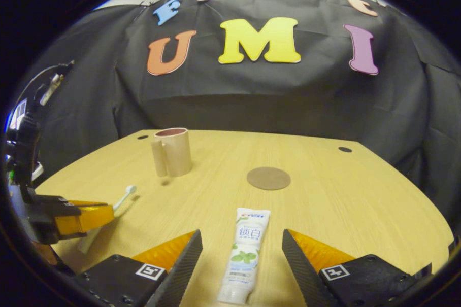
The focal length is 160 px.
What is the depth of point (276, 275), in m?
0.133
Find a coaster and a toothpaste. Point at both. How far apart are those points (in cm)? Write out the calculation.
Coaster: at (268, 177), depth ≈ 33.2 cm
Toothpaste: at (244, 254), depth ≈ 14.5 cm
Offset across the image ≈ 8.8 cm
Depth offset = 33.2 - 14.5 = 18.7 cm
Distance = √(offset across the image² + depth offset²) = √(8.8² + 18.7²) = 20.7 cm
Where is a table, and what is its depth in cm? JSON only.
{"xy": [351, 204], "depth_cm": 23.9}
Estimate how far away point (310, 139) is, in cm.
60.5
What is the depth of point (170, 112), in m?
0.704
